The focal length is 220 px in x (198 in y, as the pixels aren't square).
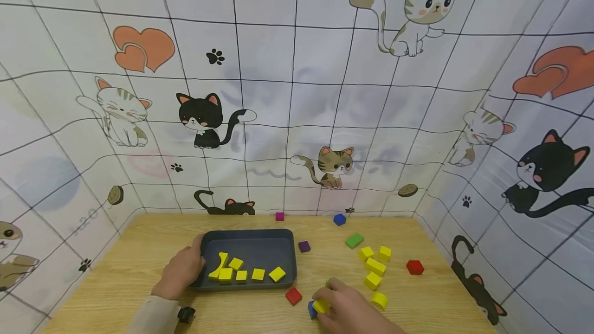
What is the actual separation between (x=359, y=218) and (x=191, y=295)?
22.63 inches

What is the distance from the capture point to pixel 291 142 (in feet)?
2.02

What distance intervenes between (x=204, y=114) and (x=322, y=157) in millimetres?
338

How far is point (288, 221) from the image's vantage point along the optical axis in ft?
2.52

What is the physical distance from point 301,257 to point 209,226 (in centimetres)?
32.3

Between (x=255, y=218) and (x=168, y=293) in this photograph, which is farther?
(x=255, y=218)

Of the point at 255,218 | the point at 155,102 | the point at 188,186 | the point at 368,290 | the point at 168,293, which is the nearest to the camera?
the point at 168,293

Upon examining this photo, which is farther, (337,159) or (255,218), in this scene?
(255,218)

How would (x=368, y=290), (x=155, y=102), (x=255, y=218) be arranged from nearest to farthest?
1. (x=155, y=102)
2. (x=368, y=290)
3. (x=255, y=218)

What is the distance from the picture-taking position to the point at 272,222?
74.5cm

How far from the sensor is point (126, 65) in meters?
0.45

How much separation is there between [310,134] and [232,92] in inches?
8.98

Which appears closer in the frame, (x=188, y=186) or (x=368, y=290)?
(x=368, y=290)

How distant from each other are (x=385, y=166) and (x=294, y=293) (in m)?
0.47

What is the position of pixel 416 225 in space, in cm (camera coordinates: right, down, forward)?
(44.5, 23.3, 79.8)

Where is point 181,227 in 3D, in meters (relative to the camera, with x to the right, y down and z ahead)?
(-0.365, 0.216, 0.720)

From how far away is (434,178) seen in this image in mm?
697

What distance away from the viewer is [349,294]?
41.3cm

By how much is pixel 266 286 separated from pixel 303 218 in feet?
0.94

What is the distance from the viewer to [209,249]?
2.120 feet

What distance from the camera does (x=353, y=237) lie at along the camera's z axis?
2.328ft

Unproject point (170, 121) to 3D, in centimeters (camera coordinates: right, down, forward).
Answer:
(-30.3, -12.7, 54.5)

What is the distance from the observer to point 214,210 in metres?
0.77
